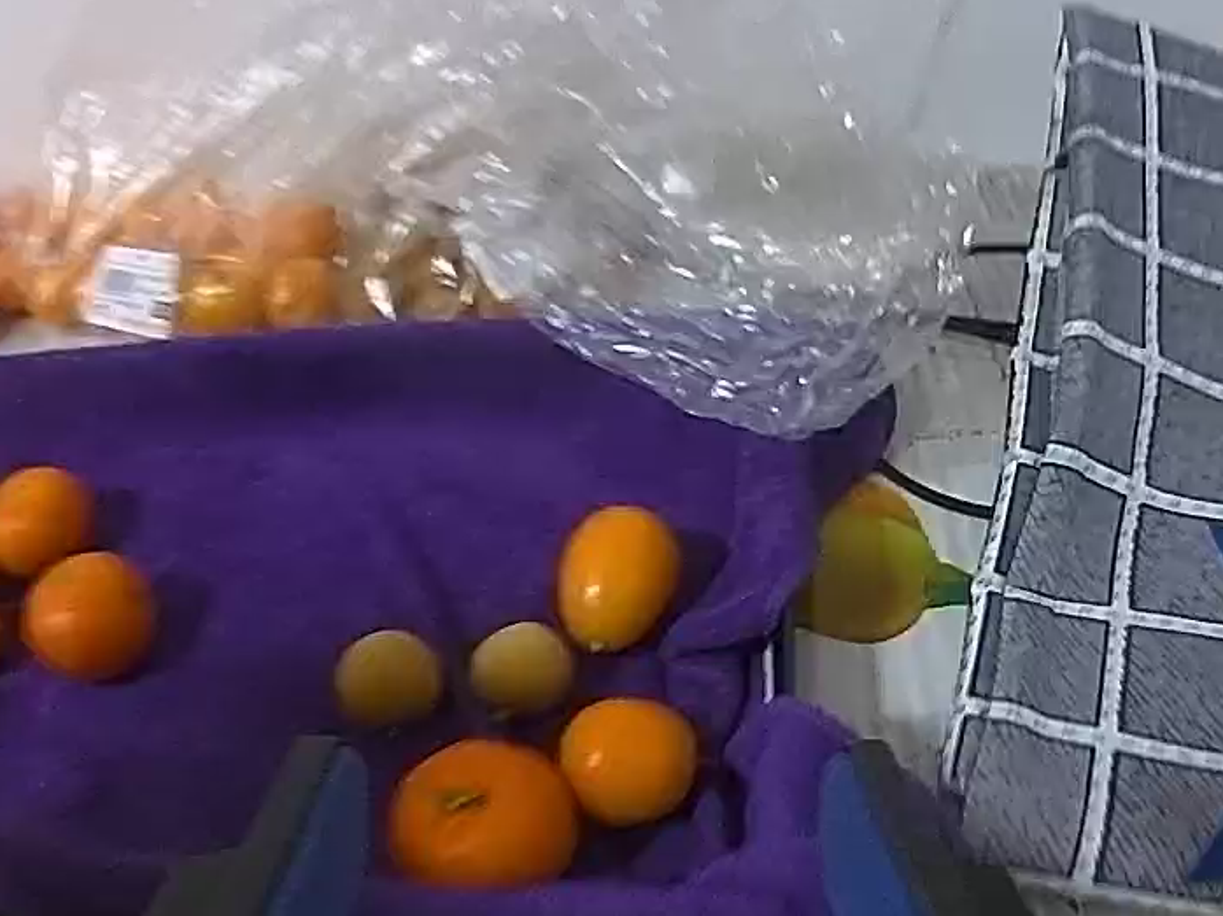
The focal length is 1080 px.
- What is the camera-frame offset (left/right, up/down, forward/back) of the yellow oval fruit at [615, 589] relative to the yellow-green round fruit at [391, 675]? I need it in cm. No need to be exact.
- Right 6 cm, up 2 cm, forward 1 cm.
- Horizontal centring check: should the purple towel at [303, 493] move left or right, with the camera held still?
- Right.
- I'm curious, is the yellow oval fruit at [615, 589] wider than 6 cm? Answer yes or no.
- No.
